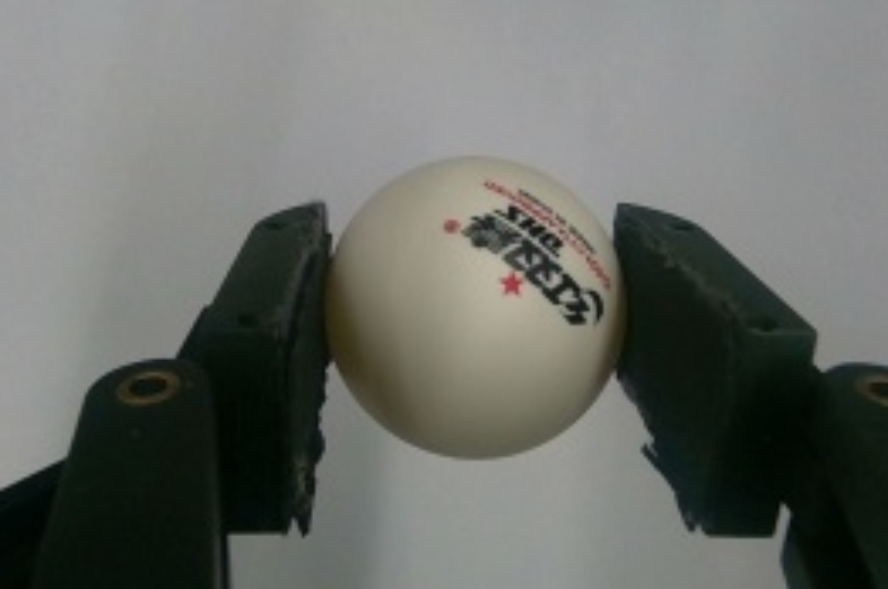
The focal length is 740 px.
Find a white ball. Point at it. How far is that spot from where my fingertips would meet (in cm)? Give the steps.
Where the fingertips would meet: pixel (469, 265), depth ≈ 11.4 cm
White ball: pixel (472, 275), depth ≈ 7.1 cm
Forward = object depth − fingertip depth = 7.1 − 11.4 = -4.3 cm
Right of the fingertips ≈ -0.3 cm
Down from the fingertips ≈ -0.2 cm
Total distance = √(forward² + right² + down²) = √((-4.3)² + (-0.3)² + (-0.2)²) = 4.3 cm
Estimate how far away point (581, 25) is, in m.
0.265
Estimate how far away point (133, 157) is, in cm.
27.0
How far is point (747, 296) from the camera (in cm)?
7.3
